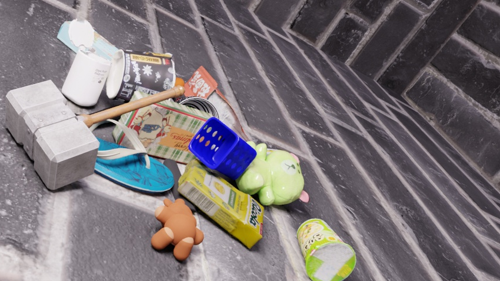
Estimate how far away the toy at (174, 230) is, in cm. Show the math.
Opposite edges: (178, 198), (178, 261)
Actual size across the view ≈ 10.5 cm
Apparent size = 261 - 198 = 63 px
Focal length ≈ 540 px
Distance = focal length * actual size / apparent size = 540 * 10.5 / 63 = 90.0 cm
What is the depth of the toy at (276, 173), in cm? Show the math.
Opposite edges: (236, 181), (304, 181)
Actual size across the view ≈ 15.3 cm
Apparent size = 304 - 236 = 68 px
Distance = focal length * actual size / apparent size = 540 * 15.3 / 68 = 121.5 cm
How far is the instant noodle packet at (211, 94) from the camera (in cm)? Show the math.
Opposite edges: (192, 74), (249, 140)
Actual size across the view ≈ 21.9 cm
Apparent size = sqrt((249 - 192)^2 + (140 - 74)^2) = 87 px
Distance = focal length * actual size / apparent size = 540 * 21.9 / 87 = 135.9 cm
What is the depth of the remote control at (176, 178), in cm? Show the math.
Opposite edges: (171, 159), (193, 214)
Actual size across the view ≈ 11.3 cm
Apparent size = sqrt((193 - 171)^2 + (214 - 159)^2) = 59 px
Distance = focal length * actual size / apparent size = 540 * 11.3 / 59 = 103.4 cm
